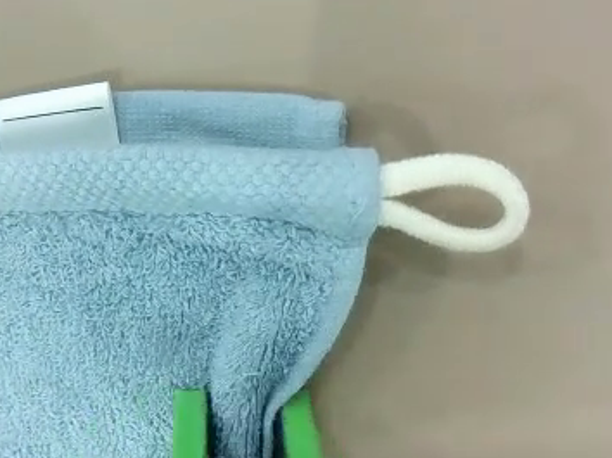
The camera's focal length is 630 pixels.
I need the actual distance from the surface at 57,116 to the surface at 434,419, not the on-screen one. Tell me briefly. Around 11.9 centimetres, point to point.
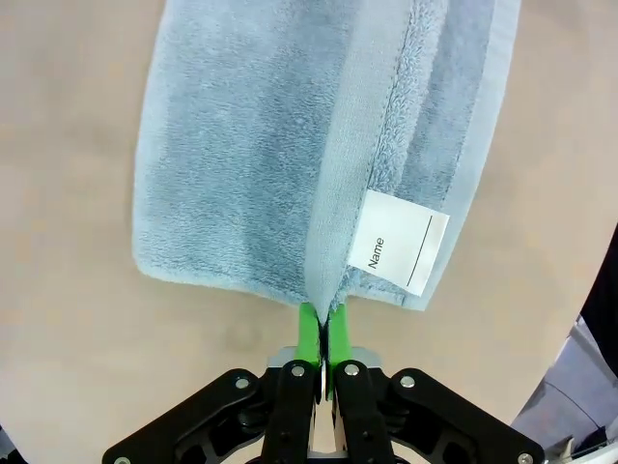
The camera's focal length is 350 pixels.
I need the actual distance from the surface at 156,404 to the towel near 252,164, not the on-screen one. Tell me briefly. Around 20.7 centimetres, point to point.
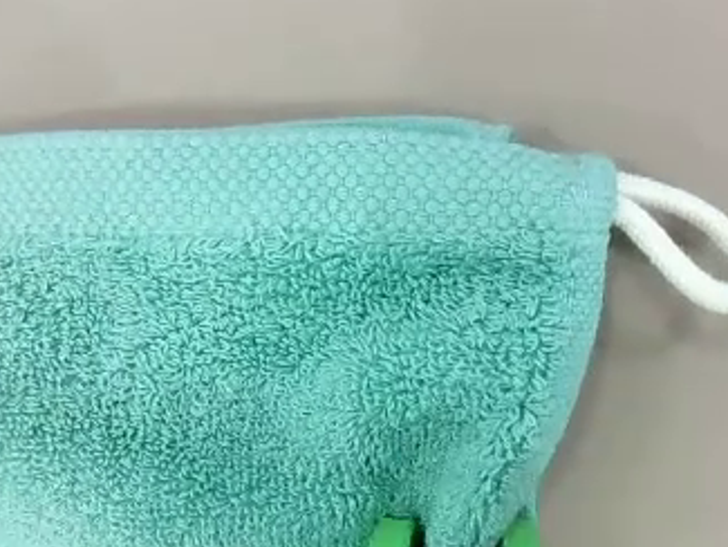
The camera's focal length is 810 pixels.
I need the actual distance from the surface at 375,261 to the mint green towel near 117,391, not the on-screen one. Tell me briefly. Around 5.2 centimetres, point to point.
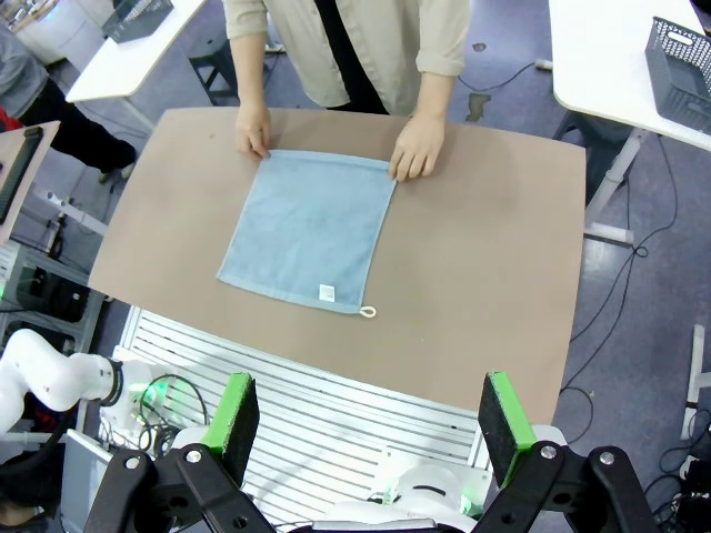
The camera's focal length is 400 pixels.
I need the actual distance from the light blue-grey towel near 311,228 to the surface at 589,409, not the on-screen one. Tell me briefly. Around 131.9 centimetres, point to point.
